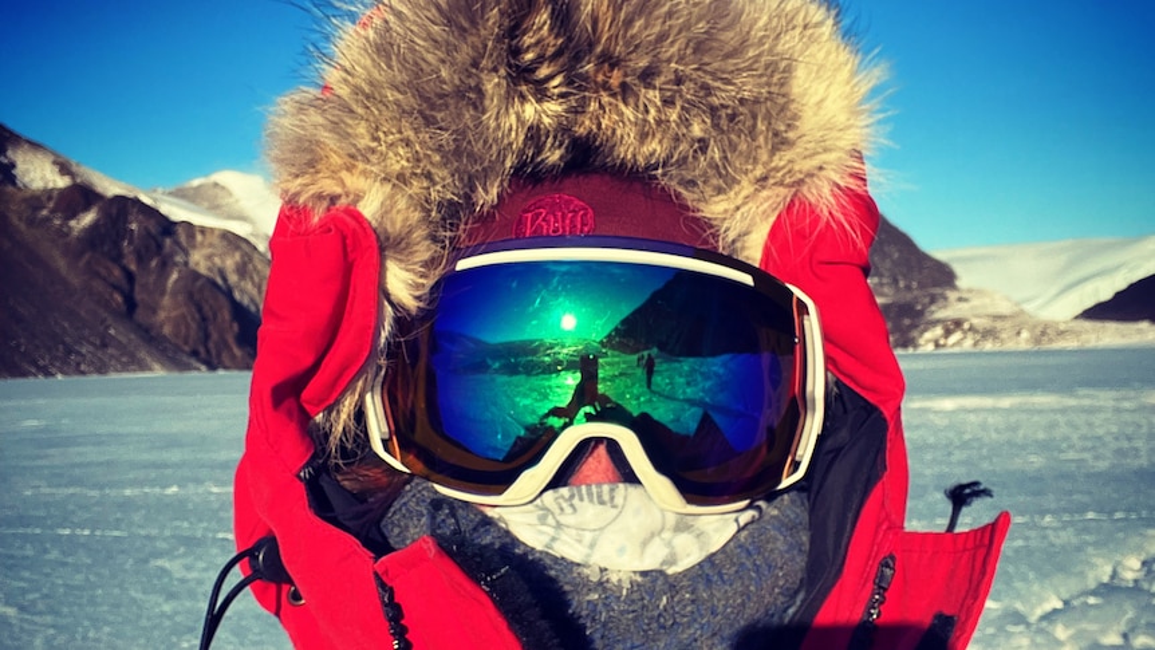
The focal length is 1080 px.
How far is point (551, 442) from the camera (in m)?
0.437
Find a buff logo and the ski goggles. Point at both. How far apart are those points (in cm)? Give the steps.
Buff logo: at (554, 217), depth: about 43.7 cm
Ski goggles: at (603, 374), depth: about 43.5 cm
Offset in the image plane: about 6.6 cm
Depth offset = 43.7 - 43.5 = 0.2 cm
Total distance = sqrt(offset in the image plane^2 + depth offset^2) = sqrt(6.6^2 + 0.2^2) = 6.6 cm
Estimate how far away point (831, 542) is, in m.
0.460
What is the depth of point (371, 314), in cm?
41.1
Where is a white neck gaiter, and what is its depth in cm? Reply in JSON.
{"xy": [621, 528], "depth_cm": 44.0}
